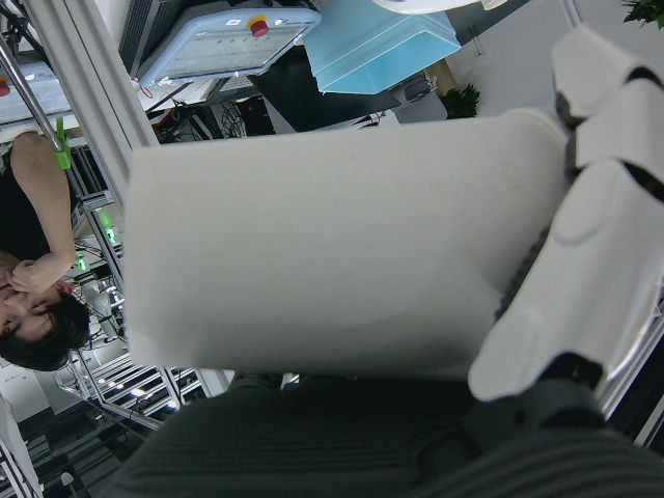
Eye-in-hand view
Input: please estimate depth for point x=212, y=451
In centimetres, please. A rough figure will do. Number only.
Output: 8
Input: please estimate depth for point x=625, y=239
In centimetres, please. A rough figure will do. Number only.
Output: 7
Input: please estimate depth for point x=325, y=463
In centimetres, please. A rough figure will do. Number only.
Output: 8
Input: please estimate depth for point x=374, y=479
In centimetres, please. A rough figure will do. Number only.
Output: 8
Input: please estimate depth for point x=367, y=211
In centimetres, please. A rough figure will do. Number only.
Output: 11
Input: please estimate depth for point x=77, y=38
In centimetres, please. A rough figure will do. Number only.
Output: 47
